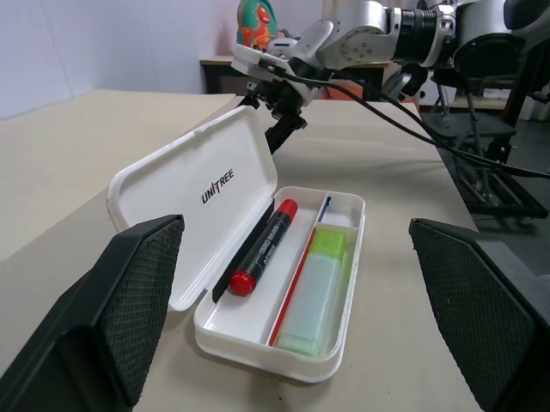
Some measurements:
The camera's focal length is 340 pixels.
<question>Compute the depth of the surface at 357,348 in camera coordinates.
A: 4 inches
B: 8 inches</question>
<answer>B</answer>
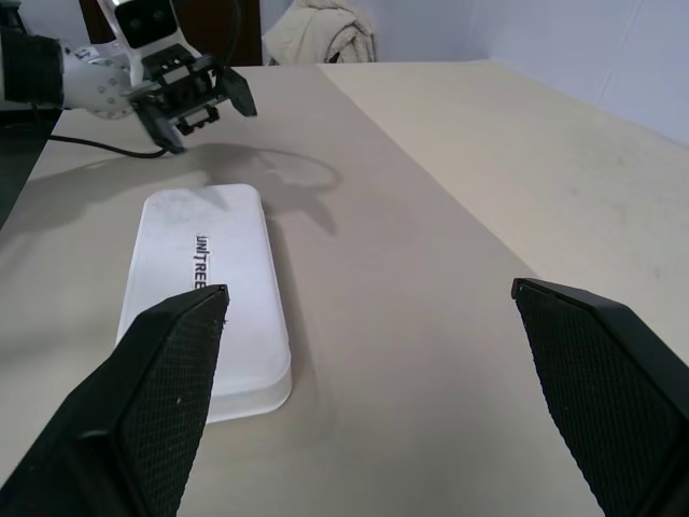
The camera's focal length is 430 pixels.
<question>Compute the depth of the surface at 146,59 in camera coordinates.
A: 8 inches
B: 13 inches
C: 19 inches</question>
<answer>B</answer>
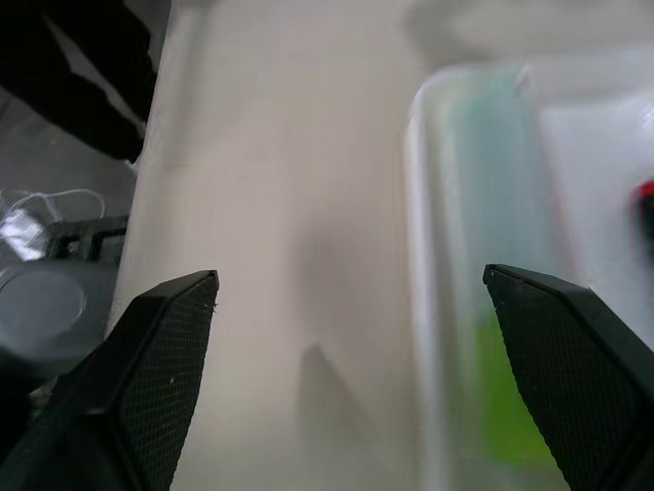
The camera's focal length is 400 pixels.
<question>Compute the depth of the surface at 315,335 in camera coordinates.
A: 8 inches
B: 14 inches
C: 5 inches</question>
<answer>C</answer>
